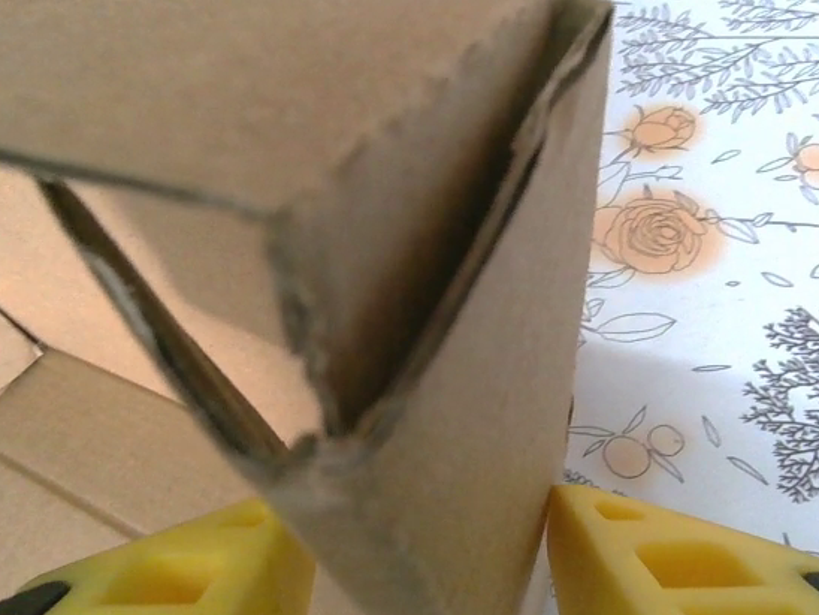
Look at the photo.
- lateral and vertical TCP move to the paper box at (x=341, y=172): Left: 0.7 cm; up: 6.2 cm.
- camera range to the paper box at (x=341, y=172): 4.2 cm.
